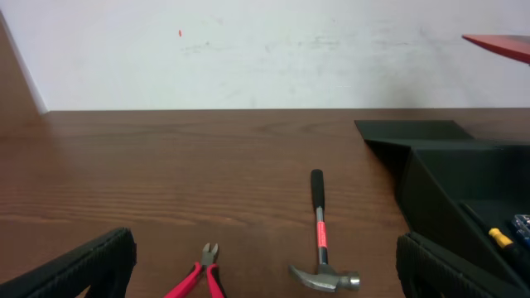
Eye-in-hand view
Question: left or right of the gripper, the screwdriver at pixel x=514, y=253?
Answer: Should be right.

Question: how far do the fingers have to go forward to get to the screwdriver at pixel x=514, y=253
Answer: That'd be 11.8 centimetres.

